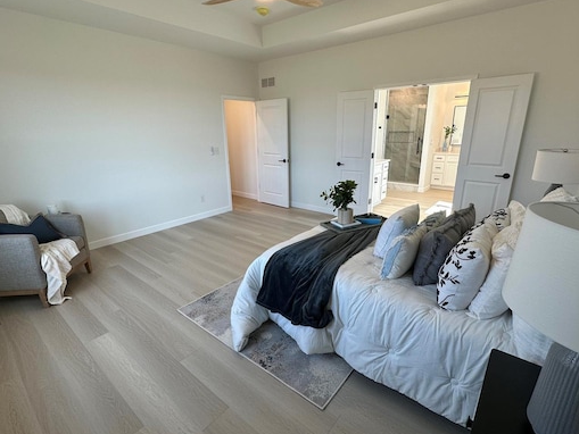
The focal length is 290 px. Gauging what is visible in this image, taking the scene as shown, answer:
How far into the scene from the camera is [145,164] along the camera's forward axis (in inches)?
165

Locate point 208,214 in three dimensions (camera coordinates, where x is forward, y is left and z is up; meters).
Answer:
(5.19, 1.45, 0.05)

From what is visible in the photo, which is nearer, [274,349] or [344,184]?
[274,349]

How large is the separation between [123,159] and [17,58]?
55.3 inches

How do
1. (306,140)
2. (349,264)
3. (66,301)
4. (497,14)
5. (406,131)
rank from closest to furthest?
(349,264) → (66,301) → (497,14) → (306,140) → (406,131)

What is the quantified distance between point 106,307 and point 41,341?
1.56 ft

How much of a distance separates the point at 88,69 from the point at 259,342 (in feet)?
12.3

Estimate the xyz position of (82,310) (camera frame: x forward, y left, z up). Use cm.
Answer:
(250, 178, -81)

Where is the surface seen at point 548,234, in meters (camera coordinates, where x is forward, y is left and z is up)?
(0.60, -0.54, -0.04)

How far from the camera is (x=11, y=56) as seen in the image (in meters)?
2.96

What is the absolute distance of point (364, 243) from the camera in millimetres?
2290

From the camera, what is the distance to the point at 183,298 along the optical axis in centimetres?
269

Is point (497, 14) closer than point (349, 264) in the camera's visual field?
No

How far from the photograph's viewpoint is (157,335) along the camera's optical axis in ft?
7.25

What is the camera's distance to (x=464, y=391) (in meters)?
1.38

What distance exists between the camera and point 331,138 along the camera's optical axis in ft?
16.1

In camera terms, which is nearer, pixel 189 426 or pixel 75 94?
pixel 189 426

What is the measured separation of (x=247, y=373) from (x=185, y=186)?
358 cm

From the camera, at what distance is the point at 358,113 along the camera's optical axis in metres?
4.47

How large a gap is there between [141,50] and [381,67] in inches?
131

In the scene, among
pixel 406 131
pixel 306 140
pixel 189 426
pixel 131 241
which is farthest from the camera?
pixel 406 131

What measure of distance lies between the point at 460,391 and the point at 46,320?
9.77 ft

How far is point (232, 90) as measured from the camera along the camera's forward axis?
5.11m
